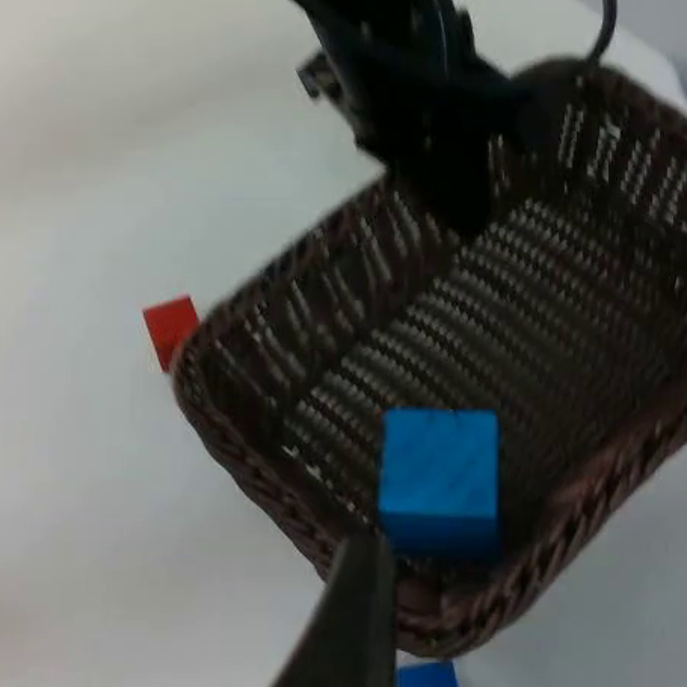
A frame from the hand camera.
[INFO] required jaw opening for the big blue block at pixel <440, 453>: 5.5 cm
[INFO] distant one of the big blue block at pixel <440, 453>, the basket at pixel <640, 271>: The basket
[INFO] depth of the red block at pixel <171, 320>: 53.8 cm
